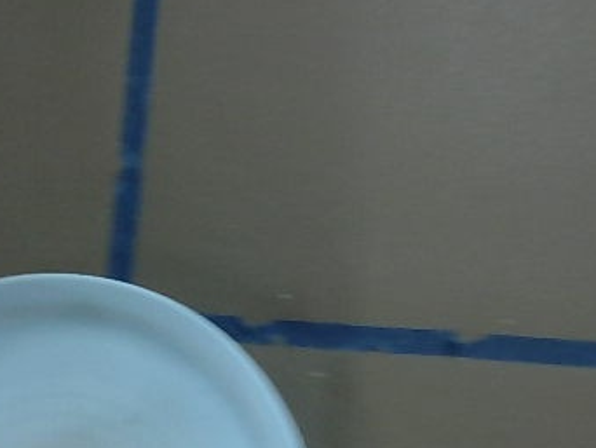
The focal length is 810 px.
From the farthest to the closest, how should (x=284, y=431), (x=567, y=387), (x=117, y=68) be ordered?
(x=117, y=68)
(x=567, y=387)
(x=284, y=431)

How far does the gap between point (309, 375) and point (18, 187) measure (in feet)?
0.43

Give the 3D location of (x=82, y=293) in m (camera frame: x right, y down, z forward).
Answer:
(-0.076, 0.025, 0.283)

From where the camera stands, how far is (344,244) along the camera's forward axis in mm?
306

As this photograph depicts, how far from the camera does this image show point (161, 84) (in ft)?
1.04

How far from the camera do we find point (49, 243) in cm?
30.3

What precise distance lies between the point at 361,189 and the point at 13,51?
0.478ft

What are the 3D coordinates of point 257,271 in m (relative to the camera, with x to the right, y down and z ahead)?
(-0.015, 0.018, 0.303)

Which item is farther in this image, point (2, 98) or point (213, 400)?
point (2, 98)

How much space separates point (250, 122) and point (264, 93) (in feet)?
0.04

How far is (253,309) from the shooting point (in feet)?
0.98

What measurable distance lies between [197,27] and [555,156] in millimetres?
147

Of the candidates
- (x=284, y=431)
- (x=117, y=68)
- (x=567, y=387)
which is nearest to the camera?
(x=284, y=431)

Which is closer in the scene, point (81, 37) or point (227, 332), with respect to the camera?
point (227, 332)

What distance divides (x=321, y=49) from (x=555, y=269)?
12.3 cm

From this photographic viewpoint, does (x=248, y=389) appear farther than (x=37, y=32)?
No

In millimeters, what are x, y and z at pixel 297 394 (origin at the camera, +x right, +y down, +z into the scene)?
(0, 63, 293)

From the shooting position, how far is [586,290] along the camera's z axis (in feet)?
1.00

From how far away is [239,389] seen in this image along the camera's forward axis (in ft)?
0.92

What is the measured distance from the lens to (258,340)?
0.30m

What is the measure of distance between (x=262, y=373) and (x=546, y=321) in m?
0.11

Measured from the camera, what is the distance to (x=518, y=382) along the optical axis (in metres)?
0.30

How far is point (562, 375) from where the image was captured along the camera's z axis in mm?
297
